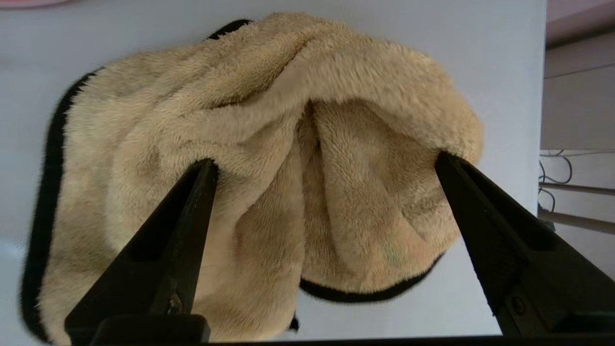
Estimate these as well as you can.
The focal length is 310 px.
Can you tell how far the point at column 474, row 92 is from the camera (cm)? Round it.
The z-distance from the camera to the point at column 474, row 92 is 18 centimeters.

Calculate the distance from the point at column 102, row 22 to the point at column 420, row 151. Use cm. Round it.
distance from the point at column 102, row 22 to the point at column 420, row 151 is roughly 14 centimeters

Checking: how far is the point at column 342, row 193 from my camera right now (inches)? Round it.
The distance from the camera to the point at column 342, row 193 is 5 inches.

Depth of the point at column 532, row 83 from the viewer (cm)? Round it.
Relative to the camera, the point at column 532, row 83 sits at a depth of 19 centimeters.

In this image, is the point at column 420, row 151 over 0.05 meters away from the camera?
Yes.

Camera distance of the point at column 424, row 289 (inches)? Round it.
The z-distance from the camera to the point at column 424, row 289 is 7 inches.

